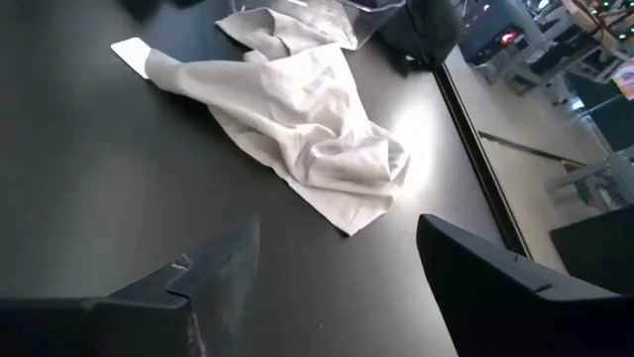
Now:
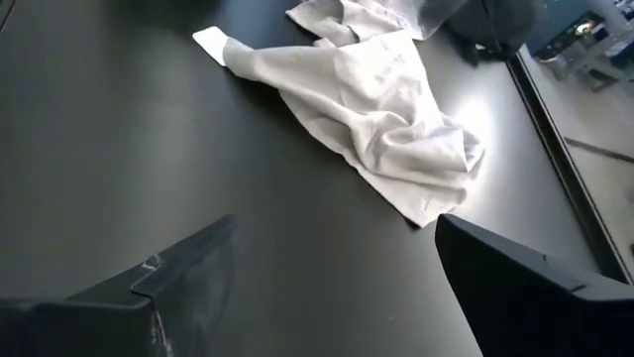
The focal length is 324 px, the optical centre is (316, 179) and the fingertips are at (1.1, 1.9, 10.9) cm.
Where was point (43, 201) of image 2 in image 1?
out of view
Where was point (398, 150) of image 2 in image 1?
[326, 161]
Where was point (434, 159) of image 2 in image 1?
[360, 169]
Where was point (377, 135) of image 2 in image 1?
[306, 147]
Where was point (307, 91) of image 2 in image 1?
[235, 106]
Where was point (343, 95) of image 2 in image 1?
[272, 109]
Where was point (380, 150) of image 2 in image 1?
[309, 162]
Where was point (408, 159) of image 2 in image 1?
[336, 170]
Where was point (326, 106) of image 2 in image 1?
[254, 121]
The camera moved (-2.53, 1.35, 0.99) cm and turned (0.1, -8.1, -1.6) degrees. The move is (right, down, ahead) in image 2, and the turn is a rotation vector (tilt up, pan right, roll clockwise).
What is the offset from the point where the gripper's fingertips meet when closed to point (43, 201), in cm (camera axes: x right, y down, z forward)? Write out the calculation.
In image 1: out of view, so can't triangulate
Estimated depth ≈ 22.1 cm
Right of the camera ≈ -18.9 cm
Down from the camera ≈ 1.6 cm
Offset = (right, down, depth) - fingertips = (-18.9, 1.6, 22.1) - (1.1, 1.9, 10.9) = (-20.0, -0.3, 11.2) cm
Would closing now pinch that exact spot? no
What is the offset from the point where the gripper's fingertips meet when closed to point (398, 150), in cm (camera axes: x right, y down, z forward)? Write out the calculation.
In image 1: (326, 161)
Lens distortion: small
Without the rotation = (326, 161) rotated by (-0.1, 8.1, 1.6) degrees = (373, 162)
Parallax in x = 373 - 398 = -25 px
Pixels from centre = 373 - 316 = 57 px
Depth = (focal length · move right - pixels from centre · move ahead) / parallax = (324 · (-2.53) - 57 · 0.99) / (-25) = (-819.72 - 56.43) / (-25) = -876.15 / (-25) = 35.0 cm
Right of the camera = (x - centre x) · depth / focal length = (398 - 316) · 35.0 / 324 = 8.9 cm
Down from the camera = (y - centre y) · depth / focal length = (150 - 179) · 35.0 / 324 = -3.1 cm
Offset = (right, down, depth) - fingertips = (8.9, -3.1, 35.0) - (1.1, 1.9, 10.9) = (7.8, -5.0, 24.1) cm
Would closing now pinch that exact spot? no
